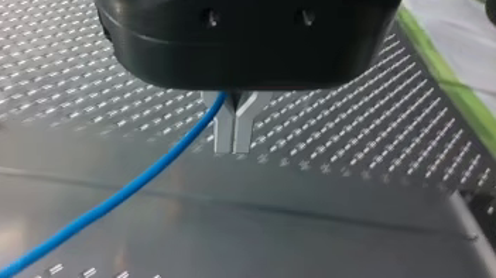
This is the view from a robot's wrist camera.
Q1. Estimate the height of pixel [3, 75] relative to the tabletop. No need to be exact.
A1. ~0 cm.

